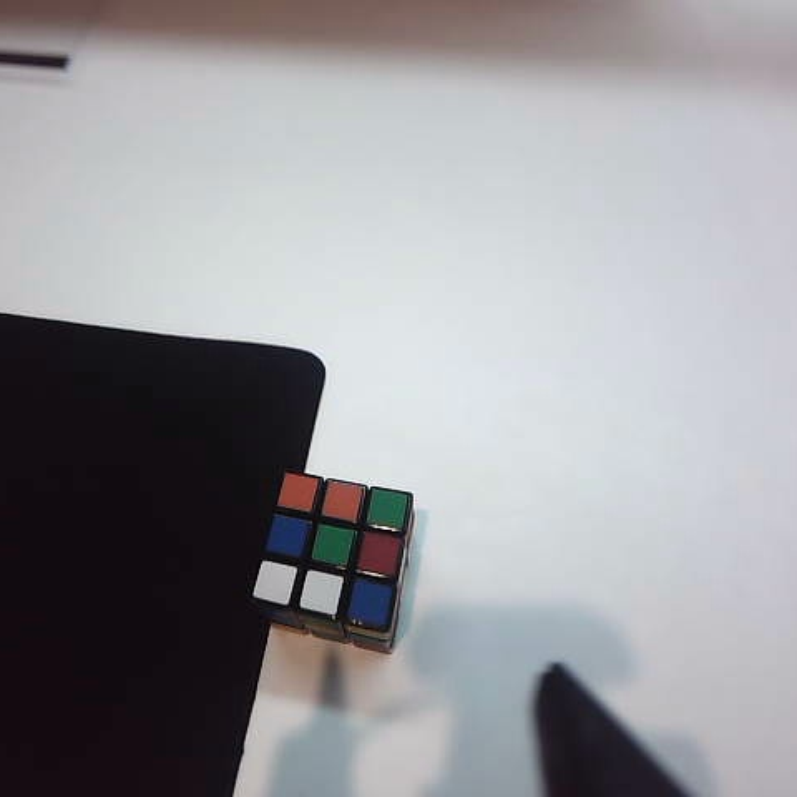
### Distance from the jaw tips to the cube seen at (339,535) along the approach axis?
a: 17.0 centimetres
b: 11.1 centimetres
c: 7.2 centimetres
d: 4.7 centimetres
a: 17.0 centimetres

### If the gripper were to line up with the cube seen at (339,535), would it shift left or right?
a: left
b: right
b: right

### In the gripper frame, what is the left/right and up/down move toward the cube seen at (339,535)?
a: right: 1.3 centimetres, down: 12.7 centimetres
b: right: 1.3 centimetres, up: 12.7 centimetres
a: right: 1.3 centimetres, down: 12.7 centimetres

